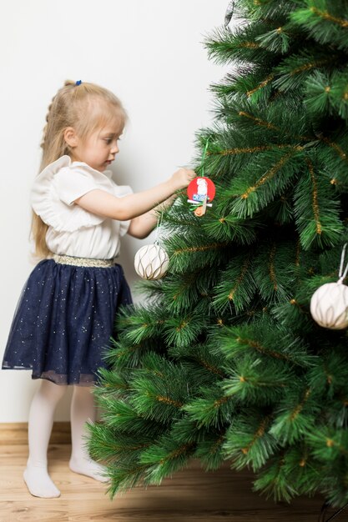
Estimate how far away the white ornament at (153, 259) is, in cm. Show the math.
Edges: (153, 243), (153, 280)
Actual span ≈ 6.5 cm
Span in pixels = 280 - 243 = 37 px
Focal length ≈ 650 px
Depth = focal length · actual span / span in pixels = 650 · 6.5 / 37 = 114.2 cm
